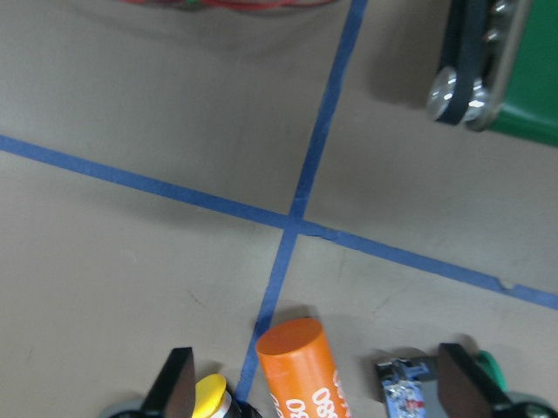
### Estimate the extra distance from the camera to the spot at (293, 67) compared with the spot at (172, 361). In metres, please. Round it. Tell me briefly.
It's 0.11 metres farther away.

### Estimate how far from the lens the yellow-capped push-button @ (209, 395) is. In metres, please. Round it. Tell me briefly.
The depth is 0.27 metres.

### Give the depth of the plain orange cylinder @ (301, 371) relative to the camera. In metres, please. Round it. Tell me briefly.
Estimated at 0.24 metres.

